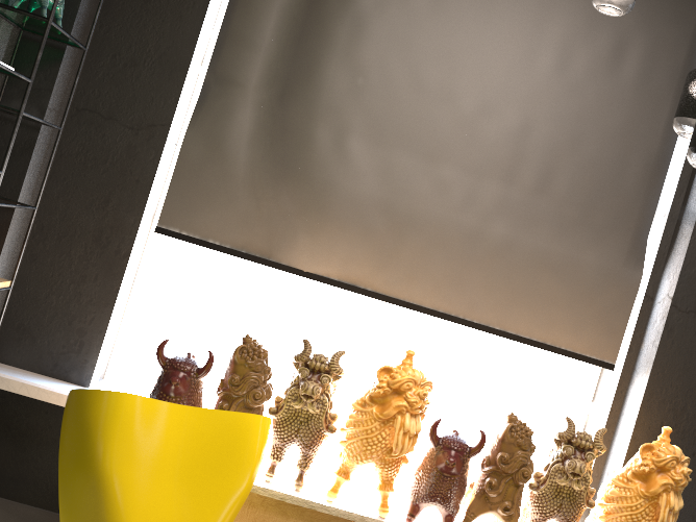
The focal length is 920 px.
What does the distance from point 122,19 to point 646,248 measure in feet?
8.50

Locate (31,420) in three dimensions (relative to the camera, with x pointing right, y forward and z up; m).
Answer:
(-1.38, 4.14, -0.70)

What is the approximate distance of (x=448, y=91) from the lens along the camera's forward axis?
13.6 feet

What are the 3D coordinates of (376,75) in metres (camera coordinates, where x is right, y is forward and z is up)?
(0.13, 4.13, 0.84)

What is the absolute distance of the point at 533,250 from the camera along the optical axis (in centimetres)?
417

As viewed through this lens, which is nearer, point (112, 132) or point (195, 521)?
point (195, 521)

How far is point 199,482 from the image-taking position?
289 centimetres

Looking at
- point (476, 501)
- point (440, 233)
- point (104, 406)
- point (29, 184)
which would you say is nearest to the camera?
point (104, 406)

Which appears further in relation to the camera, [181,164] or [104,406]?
[181,164]

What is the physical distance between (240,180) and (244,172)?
42mm

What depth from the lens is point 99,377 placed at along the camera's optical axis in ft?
14.1

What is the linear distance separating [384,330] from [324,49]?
1.36 m

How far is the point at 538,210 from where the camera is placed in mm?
4177

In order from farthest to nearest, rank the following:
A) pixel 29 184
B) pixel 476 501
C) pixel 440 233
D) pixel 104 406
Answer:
pixel 440 233, pixel 29 184, pixel 476 501, pixel 104 406

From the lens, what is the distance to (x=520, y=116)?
13.7ft

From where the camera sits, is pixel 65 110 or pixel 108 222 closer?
pixel 65 110

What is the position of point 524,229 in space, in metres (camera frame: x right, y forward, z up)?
(0.81, 4.17, 0.14)

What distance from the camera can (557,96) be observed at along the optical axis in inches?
164

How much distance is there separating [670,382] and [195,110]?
7.94 ft

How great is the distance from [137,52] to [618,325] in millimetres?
2498

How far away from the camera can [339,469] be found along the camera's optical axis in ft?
11.8

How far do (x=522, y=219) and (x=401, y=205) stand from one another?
559mm

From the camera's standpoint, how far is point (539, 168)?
418cm
